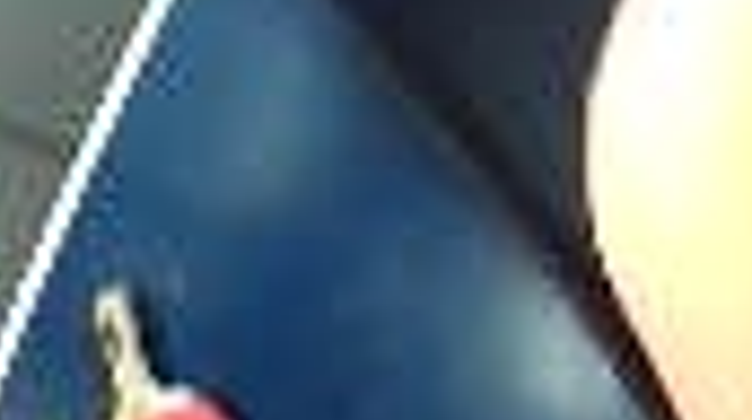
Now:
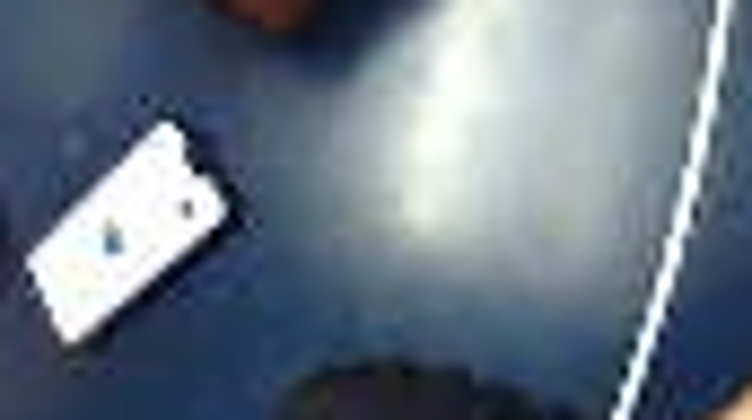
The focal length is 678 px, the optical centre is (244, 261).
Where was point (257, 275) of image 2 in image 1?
out of view
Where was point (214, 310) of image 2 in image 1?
out of view
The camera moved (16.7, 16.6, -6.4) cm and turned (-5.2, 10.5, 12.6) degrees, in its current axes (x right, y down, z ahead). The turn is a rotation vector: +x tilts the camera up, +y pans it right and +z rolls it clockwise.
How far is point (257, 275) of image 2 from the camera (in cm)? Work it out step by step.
Match in image 1: out of view, so can't triangulate
Depth by eye ≈ 37.3 cm
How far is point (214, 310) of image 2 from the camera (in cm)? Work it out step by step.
Match in image 1: out of view, so can't triangulate
Depth by eye ≈ 38.7 cm
